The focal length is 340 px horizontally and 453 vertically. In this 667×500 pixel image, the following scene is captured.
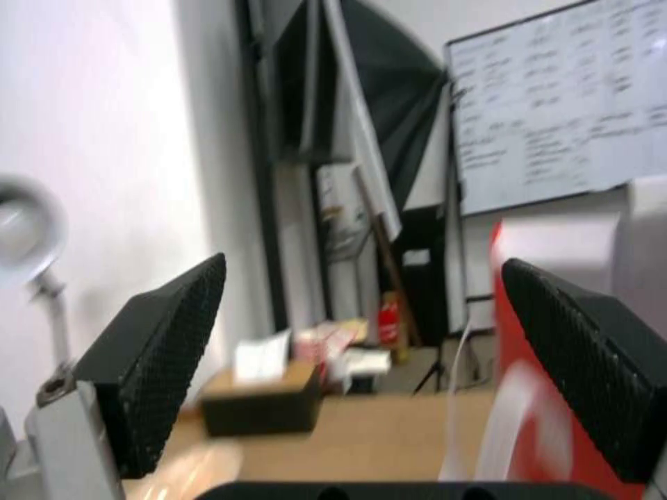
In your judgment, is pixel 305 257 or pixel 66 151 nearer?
pixel 66 151

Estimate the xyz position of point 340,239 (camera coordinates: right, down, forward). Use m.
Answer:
(0.041, -0.043, 1.920)

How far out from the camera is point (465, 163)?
2.370 metres

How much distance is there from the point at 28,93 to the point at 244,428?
0.674 metres

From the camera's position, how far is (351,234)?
2032mm

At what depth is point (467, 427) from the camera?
0.588 metres

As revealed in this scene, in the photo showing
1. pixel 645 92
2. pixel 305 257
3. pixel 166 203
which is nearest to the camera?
pixel 166 203

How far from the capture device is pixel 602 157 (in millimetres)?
2168

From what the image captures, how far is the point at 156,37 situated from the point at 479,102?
85.91 inches

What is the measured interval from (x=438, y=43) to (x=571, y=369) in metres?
2.621

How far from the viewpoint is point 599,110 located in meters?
2.130

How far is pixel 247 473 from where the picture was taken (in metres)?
0.573

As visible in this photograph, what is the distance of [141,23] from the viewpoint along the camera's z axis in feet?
2.059

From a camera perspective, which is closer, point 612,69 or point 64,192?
point 64,192

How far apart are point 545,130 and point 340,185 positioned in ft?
4.572

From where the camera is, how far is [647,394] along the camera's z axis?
6.6 centimetres

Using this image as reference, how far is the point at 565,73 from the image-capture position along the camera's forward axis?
2.146 meters

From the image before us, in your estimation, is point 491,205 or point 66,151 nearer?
point 66,151

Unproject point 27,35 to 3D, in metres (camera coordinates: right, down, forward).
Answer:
(-0.613, -0.321, 0.671)

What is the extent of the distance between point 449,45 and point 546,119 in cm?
74.5

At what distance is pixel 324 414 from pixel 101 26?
716 millimetres

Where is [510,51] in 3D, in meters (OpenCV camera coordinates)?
(1.172, -0.983, 2.210)

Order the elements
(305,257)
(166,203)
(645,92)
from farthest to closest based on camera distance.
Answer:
(645,92)
(305,257)
(166,203)
